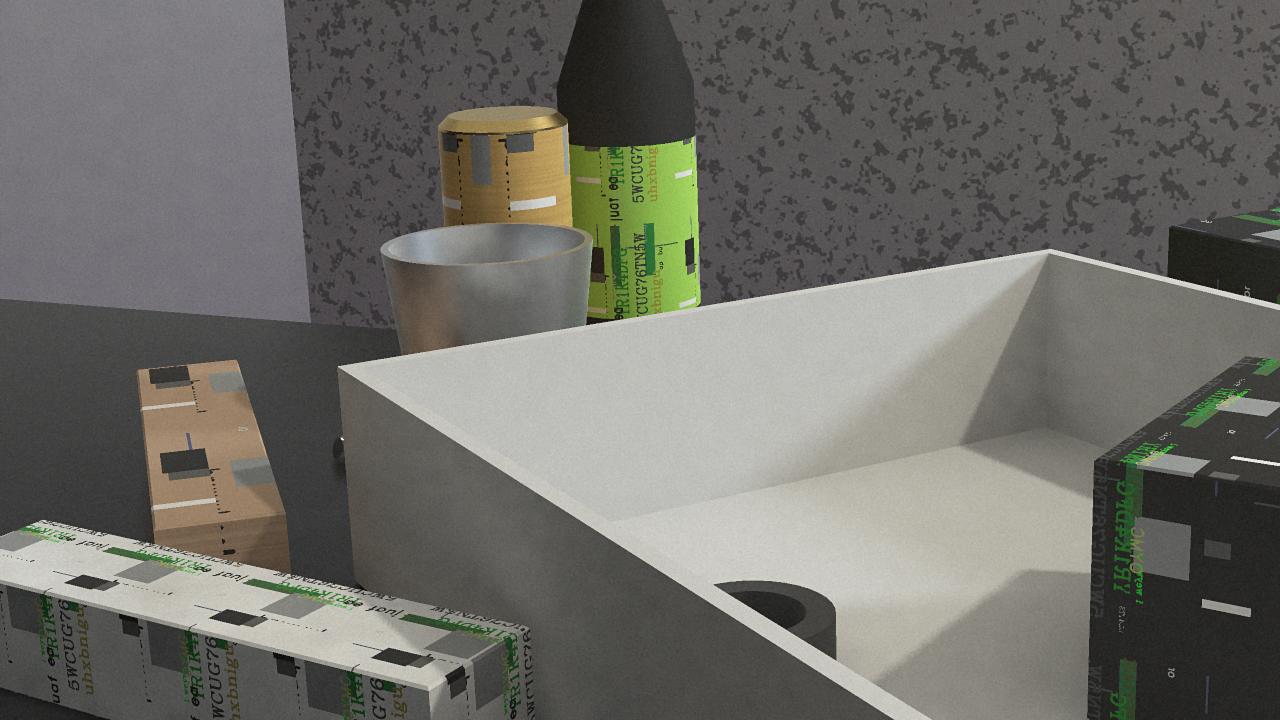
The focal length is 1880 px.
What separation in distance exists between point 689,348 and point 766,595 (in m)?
0.14

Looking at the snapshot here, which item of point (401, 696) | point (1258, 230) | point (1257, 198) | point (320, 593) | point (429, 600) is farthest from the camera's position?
point (1257, 198)

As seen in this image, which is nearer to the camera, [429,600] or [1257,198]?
[429,600]

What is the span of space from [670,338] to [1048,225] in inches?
22.71

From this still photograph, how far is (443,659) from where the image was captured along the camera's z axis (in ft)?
1.59

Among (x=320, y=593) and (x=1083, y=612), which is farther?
(x=1083, y=612)

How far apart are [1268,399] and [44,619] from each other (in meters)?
0.36

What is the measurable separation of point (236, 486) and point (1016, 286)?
0.31 meters

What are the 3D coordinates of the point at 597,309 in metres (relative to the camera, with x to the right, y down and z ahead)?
(-0.018, -0.022, 0.819)

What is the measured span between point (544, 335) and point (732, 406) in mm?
83

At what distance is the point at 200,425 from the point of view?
2.271 feet

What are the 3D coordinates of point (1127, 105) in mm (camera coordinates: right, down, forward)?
(297, -155, 1147)

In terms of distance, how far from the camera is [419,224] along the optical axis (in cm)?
137.7

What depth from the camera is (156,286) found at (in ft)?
11.61

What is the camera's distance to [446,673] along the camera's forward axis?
0.48 m

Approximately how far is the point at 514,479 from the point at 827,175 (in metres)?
0.77

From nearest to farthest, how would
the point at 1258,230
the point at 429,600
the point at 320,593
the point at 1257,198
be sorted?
1. the point at 320,593
2. the point at 429,600
3. the point at 1258,230
4. the point at 1257,198

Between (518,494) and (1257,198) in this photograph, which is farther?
(1257,198)

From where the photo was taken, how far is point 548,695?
1.646ft

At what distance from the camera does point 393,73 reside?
1353mm

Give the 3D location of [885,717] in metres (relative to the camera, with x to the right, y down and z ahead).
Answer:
(0.046, 0.068, 0.356)

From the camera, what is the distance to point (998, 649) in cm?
55.6

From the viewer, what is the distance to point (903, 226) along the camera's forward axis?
4.020 ft
